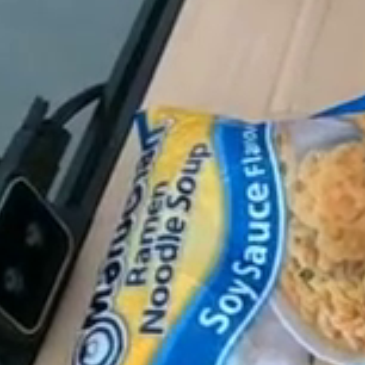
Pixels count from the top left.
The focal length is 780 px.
- Estimate the real-world distance between point column 203, row 146 and the blue-and-yellow soy sauce packet at column 292, row 292.
[A] 16.4cm [B] 26.9cm [C] 10.0cm [D] 6.1cm
- D
- closer to camera: point column 261, row 77 or the blue-and-yellow soy sauce packet at column 292, row 292?
[A] the blue-and-yellow soy sauce packet at column 292, row 292 [B] point column 261, row 77
- A
- Compare the depth of point column 1, row 94 and point column 282, row 20; which is closer to the camera?
[A] point column 1, row 94 [B] point column 282, row 20
- B
- Estimate the camera's range to point column 187, row 306.
[A] 22.4cm [B] 11.9cm
- A
- Need to know how much deeper point column 13, row 20 is than point column 34, row 311.
[A] 148.9cm [B] 286.4cm
- A
